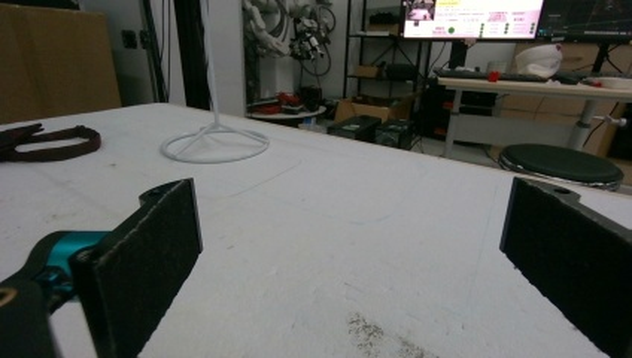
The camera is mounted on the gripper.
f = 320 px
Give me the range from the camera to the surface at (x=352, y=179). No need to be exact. approx. 0.3 m
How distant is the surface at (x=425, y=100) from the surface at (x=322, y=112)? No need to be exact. approx. 1.0 m
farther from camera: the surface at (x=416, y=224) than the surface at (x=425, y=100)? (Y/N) N
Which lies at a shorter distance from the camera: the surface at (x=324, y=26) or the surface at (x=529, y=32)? the surface at (x=529, y=32)
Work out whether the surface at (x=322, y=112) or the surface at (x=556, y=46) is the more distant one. the surface at (x=322, y=112)
